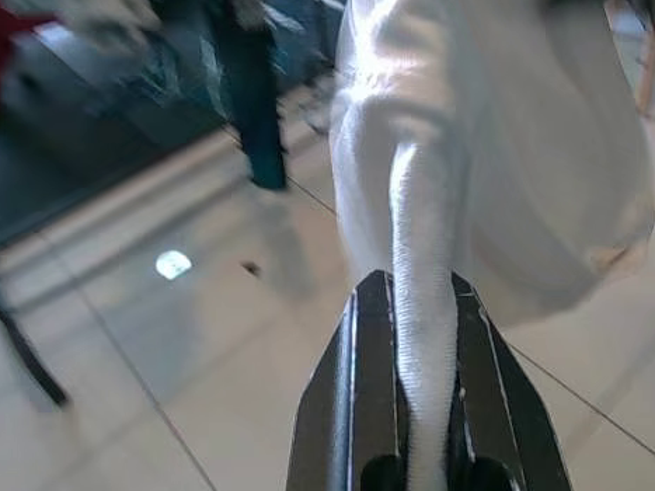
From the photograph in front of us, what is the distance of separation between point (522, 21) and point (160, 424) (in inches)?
39.16

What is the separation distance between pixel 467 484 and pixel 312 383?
0.077ft

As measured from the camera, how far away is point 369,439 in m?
0.06

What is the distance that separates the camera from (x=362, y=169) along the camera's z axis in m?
0.11

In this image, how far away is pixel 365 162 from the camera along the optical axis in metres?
0.11

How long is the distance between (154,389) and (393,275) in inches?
42.08

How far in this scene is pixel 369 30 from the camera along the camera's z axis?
4.63 inches

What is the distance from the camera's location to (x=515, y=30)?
18.7 cm

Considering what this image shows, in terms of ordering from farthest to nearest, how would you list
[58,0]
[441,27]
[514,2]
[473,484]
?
[58,0] → [514,2] → [441,27] → [473,484]

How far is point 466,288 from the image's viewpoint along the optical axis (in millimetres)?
88

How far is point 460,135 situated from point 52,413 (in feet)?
3.74

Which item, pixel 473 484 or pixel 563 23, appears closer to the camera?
pixel 473 484

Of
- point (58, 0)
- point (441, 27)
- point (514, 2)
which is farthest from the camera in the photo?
point (58, 0)

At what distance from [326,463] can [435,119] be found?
0.06 m

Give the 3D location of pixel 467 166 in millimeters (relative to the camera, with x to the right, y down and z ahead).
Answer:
(25, -14, 98)

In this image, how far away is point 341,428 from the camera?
0.07 m

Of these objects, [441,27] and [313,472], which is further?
[441,27]

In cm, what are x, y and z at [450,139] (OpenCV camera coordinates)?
(2.1, -1.8, 9.5)

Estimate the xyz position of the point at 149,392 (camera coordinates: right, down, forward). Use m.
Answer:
(-0.319, 0.263, 1.075)

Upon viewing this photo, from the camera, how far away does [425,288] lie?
0.08 m

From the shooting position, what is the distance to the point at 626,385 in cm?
99.0

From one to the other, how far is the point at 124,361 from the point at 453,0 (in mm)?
1119
